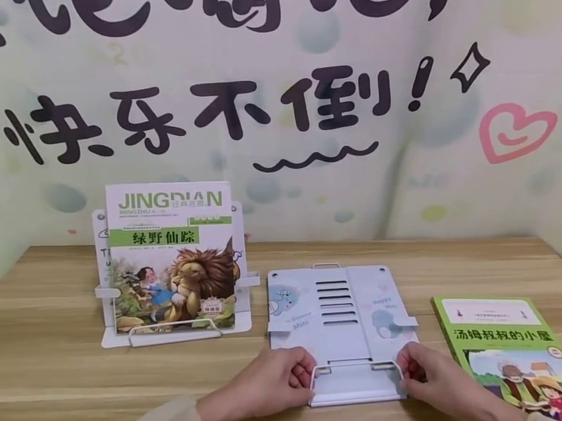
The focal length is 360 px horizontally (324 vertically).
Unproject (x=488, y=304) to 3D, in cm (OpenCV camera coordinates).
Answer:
(32.8, 16.4, 56.5)

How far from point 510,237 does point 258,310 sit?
0.56m

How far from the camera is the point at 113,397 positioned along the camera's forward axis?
459 millimetres

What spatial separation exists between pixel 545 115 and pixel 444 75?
0.20m

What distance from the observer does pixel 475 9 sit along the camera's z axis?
448 millimetres

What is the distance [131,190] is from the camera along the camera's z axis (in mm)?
506

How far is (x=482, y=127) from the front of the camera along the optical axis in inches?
22.73

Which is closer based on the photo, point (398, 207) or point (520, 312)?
point (520, 312)

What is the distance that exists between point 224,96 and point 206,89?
26mm

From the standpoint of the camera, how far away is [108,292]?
0.53m

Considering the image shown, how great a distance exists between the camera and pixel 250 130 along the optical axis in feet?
1.80

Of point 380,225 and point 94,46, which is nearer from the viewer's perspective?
point 94,46

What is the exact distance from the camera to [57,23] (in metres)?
0.43

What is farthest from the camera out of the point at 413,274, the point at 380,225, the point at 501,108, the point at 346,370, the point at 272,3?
the point at 380,225

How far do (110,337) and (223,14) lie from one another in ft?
1.65

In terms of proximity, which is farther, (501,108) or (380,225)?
(380,225)

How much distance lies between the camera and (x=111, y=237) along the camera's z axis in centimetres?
51.4

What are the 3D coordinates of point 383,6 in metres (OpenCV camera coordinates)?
(0.126, -0.276, 0.425)

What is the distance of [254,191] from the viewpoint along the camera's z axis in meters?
0.62

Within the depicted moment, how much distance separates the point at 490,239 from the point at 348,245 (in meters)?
0.30

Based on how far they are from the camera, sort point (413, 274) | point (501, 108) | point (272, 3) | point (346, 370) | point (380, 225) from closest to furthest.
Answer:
point (272, 3) → point (346, 370) → point (501, 108) → point (413, 274) → point (380, 225)

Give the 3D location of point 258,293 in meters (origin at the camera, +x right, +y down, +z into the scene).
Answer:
(-0.036, 0.147, 0.593)

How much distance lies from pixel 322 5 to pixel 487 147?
38.4 cm
